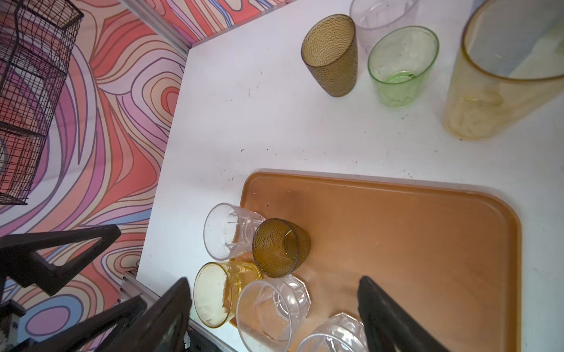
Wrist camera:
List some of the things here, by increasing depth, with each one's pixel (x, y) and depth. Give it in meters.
- brown tray: [450, 258]; 0.235 m
- yellow glass cup: [218, 286]; 0.311 m
- brown textured cup: [329, 51]; 0.314 m
- brown textured cup: [279, 246]; 0.333 m

